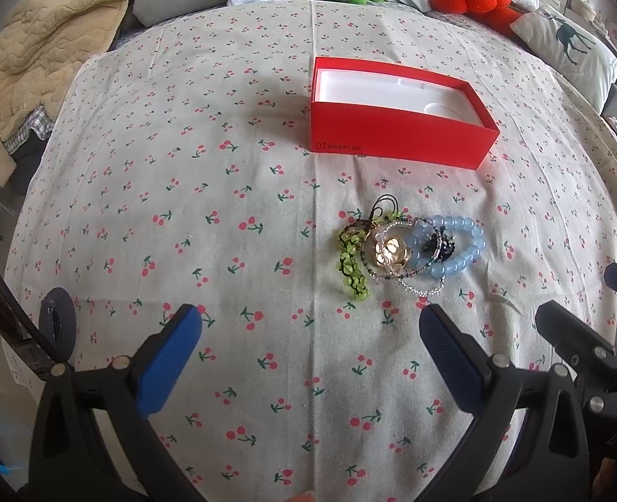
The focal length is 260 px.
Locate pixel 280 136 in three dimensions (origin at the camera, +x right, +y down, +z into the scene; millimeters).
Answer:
(-27, -107, 226)

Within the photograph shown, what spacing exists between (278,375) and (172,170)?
0.197 m

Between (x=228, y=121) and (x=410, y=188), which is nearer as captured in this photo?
(x=410, y=188)

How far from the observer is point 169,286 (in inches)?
6.71

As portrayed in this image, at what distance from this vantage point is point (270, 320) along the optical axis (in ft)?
0.528

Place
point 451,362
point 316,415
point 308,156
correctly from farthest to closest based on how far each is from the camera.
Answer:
1. point 308,156
2. point 316,415
3. point 451,362

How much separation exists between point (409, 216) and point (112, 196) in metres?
0.284

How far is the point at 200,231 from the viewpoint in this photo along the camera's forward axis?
18.8 centimetres

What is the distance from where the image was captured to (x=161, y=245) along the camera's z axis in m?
0.183

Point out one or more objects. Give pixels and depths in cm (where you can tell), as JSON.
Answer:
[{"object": "light blue bead bracelet", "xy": [462, 247]}, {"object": "open red box", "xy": [399, 134], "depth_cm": 19.4}, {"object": "green bead strand", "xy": [351, 270]}]

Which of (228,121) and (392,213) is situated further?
(228,121)

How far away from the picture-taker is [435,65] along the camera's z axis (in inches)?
11.82

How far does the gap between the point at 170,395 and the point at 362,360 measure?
0.129m

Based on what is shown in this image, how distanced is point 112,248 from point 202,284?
0.336 feet

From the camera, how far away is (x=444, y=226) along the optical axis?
19.1 centimetres

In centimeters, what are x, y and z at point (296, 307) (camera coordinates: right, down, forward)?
(-0.8, 3.7, 16.5)

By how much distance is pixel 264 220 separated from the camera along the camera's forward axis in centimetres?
19.1

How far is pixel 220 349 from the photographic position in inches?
5.97
